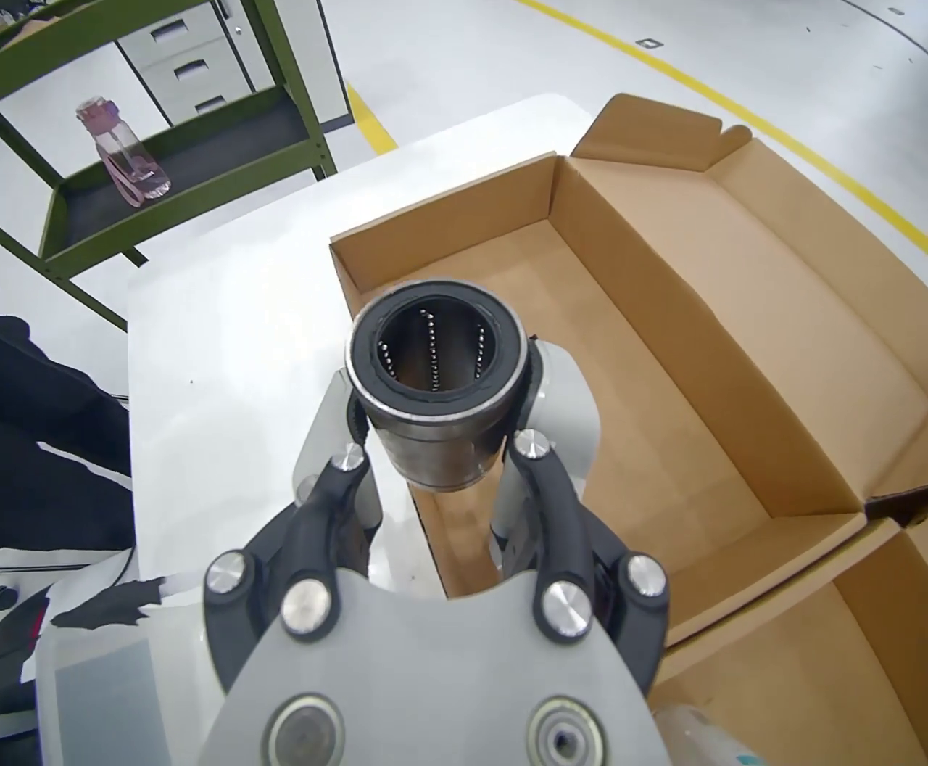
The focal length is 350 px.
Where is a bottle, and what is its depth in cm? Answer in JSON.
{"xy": [122, 154], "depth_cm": 71.4}
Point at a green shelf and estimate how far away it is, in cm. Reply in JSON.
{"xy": [168, 159], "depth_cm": 84.3}
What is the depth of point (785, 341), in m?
0.204
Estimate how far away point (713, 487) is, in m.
0.221
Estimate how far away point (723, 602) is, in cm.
14.7
